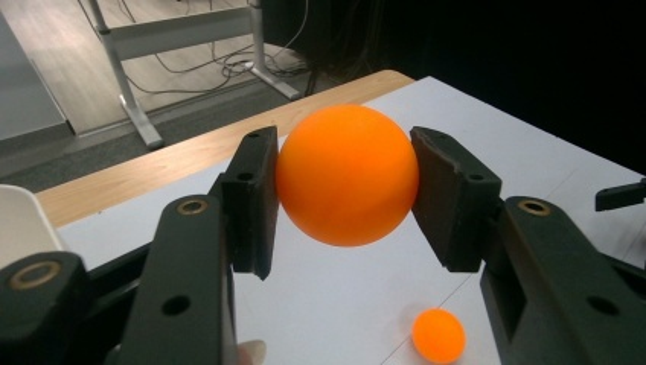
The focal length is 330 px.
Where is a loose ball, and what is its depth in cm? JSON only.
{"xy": [439, 336], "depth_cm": 24.8}
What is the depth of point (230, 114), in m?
1.810
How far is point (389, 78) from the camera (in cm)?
69.5
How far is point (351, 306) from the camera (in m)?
0.298
